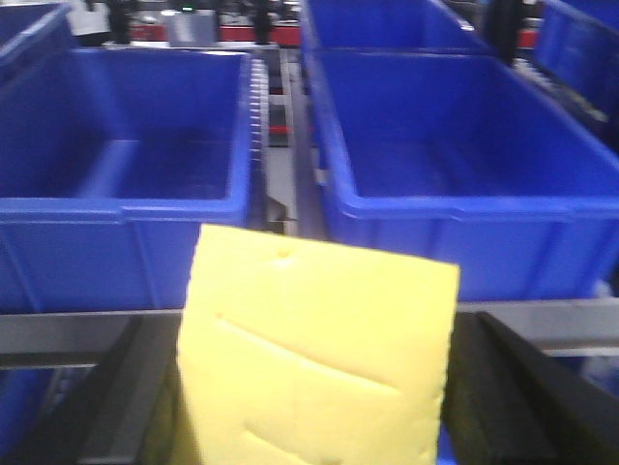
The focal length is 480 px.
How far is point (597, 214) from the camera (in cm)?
49.4
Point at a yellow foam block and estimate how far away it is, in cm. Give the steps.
Position in the image: (315, 348)
Edges: (179, 342), (445, 376)
Size in pixels = sqrt((445 - 179)**2 + (376 - 342)**2) = 268 px
Real size ~ 5.2 cm
Distance = focal length * real size / size in pixels = 480 * 5.2 / 268 = 9.3 cm
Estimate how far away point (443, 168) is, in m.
0.847
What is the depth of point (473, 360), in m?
0.093
